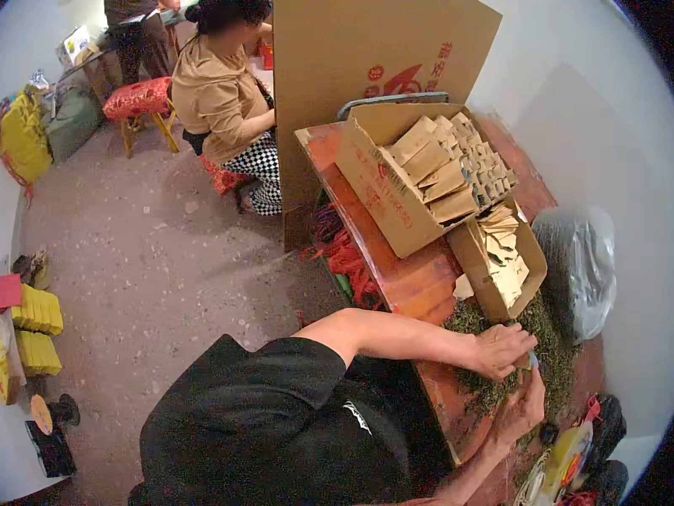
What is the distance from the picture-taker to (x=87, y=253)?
1.010 metres

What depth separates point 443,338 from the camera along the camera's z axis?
0.359 m

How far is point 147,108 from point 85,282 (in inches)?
42.02

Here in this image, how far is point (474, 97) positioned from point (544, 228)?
0.600 metres

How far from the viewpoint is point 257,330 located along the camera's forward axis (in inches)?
43.87

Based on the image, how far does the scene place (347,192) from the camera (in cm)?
51.3

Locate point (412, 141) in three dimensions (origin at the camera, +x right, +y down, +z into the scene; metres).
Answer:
(0.175, -0.250, 0.528)

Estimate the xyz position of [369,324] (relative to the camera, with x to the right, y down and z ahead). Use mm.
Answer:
(44, 96, 339)

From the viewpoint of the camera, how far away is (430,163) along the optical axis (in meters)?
0.510

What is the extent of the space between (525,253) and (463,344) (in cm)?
35.0

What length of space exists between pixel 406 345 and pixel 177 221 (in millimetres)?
1328

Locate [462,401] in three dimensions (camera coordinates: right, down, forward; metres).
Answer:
(0.254, 0.286, 0.401)

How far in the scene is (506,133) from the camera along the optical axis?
0.878 m

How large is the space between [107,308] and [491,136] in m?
2.065

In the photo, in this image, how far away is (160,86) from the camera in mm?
906

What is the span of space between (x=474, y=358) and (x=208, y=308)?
3.686 ft

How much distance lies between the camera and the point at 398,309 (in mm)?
450

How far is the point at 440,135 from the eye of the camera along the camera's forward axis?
49.4cm
